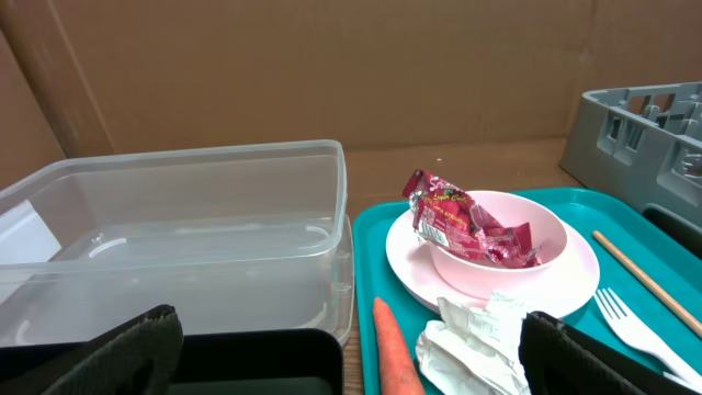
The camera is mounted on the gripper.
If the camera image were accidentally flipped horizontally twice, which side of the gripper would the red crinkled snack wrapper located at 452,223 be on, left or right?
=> right
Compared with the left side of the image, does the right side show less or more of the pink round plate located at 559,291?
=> more
